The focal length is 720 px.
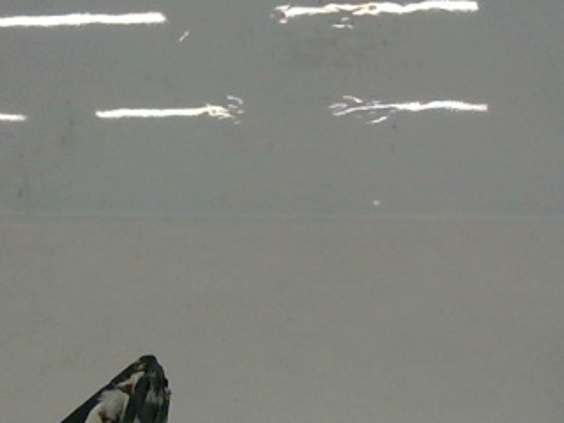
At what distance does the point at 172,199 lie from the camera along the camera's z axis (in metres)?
0.589

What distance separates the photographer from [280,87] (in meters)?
0.548

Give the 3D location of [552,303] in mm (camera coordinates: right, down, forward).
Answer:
(163, 56, 413)

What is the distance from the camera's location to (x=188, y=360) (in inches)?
17.04

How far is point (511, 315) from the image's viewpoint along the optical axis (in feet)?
1.347

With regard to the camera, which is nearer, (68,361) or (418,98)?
(68,361)

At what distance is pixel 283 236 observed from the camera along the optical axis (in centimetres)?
52.6

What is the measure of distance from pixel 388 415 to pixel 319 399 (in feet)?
0.132

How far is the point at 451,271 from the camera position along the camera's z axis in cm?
45.8

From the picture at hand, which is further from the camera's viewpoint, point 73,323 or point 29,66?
point 29,66

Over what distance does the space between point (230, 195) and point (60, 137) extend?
14.6cm

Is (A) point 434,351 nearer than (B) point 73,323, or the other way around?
(A) point 434,351

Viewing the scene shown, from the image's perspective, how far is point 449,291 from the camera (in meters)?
0.441

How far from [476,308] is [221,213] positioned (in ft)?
0.766

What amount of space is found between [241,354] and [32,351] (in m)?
0.133

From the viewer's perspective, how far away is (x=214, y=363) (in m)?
0.426

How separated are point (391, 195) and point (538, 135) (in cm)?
11.8

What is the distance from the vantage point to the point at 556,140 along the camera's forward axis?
0.492m

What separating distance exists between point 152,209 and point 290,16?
0.189 meters

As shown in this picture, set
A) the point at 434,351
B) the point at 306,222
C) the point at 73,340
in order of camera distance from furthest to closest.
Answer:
the point at 306,222 → the point at 73,340 → the point at 434,351

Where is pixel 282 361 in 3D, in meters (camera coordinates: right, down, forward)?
(0.000, 0.087, 0.416)

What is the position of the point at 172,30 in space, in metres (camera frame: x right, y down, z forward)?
(-0.082, -0.138, 0.565)

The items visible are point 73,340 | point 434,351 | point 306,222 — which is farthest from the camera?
point 306,222
